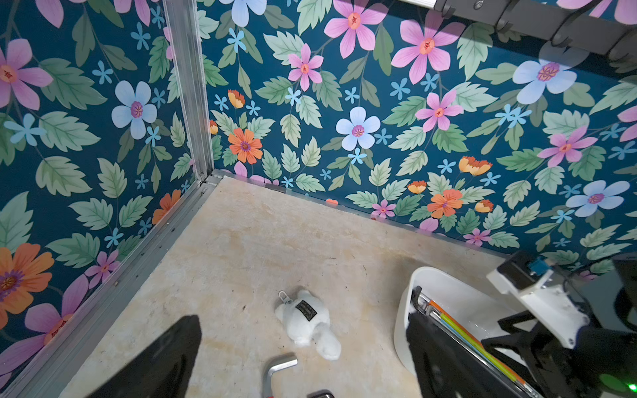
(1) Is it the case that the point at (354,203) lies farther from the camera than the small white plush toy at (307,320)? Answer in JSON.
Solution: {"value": true}
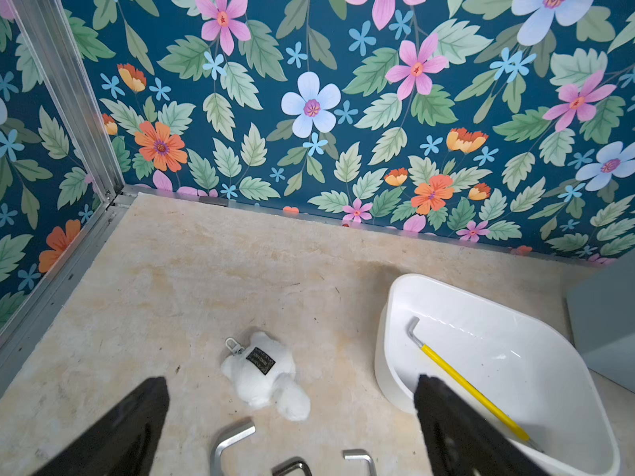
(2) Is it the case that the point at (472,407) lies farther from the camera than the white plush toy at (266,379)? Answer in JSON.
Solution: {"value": false}
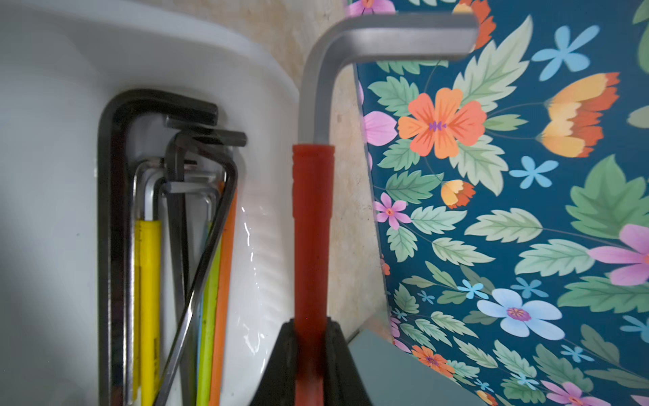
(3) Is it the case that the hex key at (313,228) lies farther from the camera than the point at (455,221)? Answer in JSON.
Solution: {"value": false}
